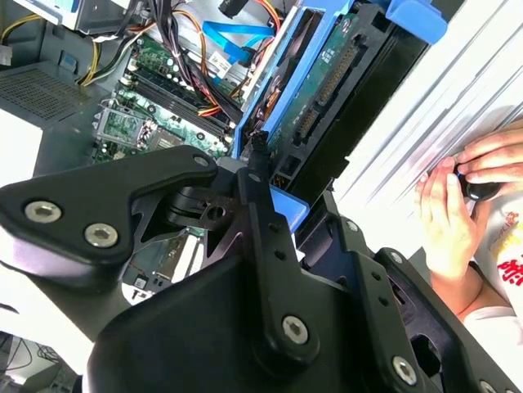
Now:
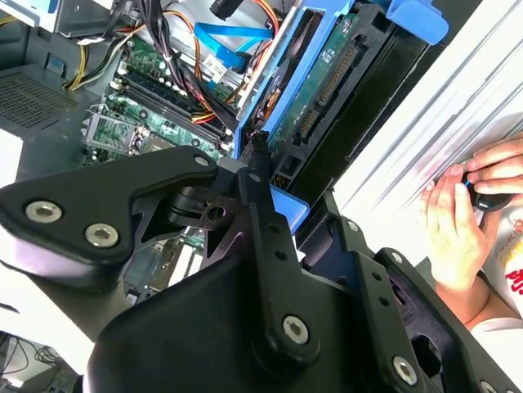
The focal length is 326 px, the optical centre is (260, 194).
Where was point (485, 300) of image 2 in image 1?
[477, 291]
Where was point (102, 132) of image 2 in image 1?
[112, 126]
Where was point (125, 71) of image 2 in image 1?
[135, 68]
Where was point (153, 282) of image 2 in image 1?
[160, 268]
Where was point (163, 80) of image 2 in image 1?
[171, 76]
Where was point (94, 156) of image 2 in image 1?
[104, 149]
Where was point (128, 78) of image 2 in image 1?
[138, 74]
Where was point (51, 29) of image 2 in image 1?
[72, 27]
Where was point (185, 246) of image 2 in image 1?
[189, 236]
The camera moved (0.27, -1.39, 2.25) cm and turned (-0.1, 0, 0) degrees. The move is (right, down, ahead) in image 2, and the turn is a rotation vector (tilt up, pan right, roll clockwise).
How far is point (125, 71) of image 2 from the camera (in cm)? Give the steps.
Same point in image 1: (135, 68)
Lens distortion: small
With the camera's turn undone = (135, 68) rotated by (0.1, 0, 0) degrees = (135, 67)
Disparity in x = 135 − 125 = 10 px
Pixels from centre = 135 − 260 = -125 px
Depth = (focal length × move right − pixels from centre × move ahead) ÷ disparity = (326 × 0.27 − (-125) × 2.25) ÷ 10 = (88.02 − (-281.25)) ÷ 10 = 369.27 ÷ 10 = 36.9 cm
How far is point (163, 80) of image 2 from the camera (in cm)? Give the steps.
Same point in image 1: (171, 76)
Lens distortion: small
With the camera's turn undone = (171, 76) rotated by (0.1, 0, 0) degrees = (171, 75)
Disparity in x = 171 − 163 = 8 px, too small to triangulate
Depth by eye ≈ 39.1 cm
